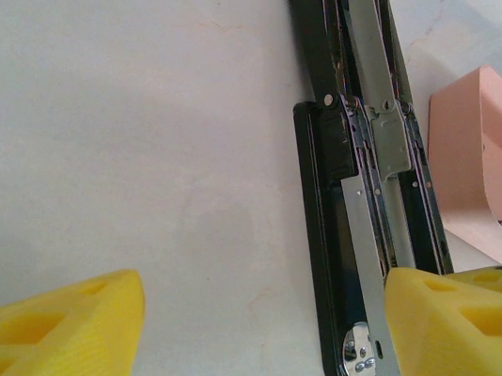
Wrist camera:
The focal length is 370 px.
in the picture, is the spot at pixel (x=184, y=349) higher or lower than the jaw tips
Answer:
lower
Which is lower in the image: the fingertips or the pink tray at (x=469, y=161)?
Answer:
the fingertips
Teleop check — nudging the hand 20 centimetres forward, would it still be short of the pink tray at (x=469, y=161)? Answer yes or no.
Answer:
no
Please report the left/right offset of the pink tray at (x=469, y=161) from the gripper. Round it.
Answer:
right: 5 inches
